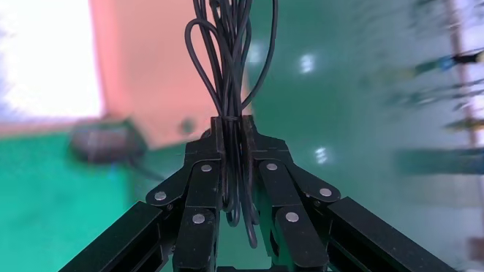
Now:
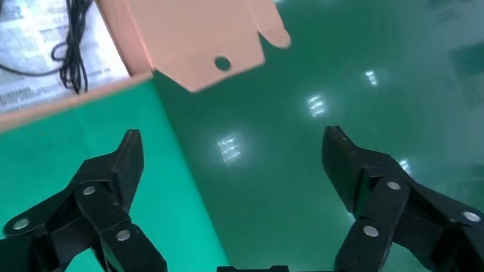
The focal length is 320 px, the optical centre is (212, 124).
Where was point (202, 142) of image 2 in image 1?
hidden
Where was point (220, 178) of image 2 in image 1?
hidden
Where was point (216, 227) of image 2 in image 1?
hidden
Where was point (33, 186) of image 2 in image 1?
[36, 165]
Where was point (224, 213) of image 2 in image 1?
hidden
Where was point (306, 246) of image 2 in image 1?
out of view
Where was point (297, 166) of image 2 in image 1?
hidden
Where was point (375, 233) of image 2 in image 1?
on the gripper
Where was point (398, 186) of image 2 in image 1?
on the gripper
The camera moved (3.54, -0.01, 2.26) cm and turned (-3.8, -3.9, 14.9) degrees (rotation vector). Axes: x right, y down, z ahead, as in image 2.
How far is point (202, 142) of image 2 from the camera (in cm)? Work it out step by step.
In image 1: hidden, so can't triangulate
Depth by eye ≈ 44.3 cm
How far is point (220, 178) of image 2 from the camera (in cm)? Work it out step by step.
In image 1: hidden, so can't triangulate
Depth by eye ≈ 44.7 cm
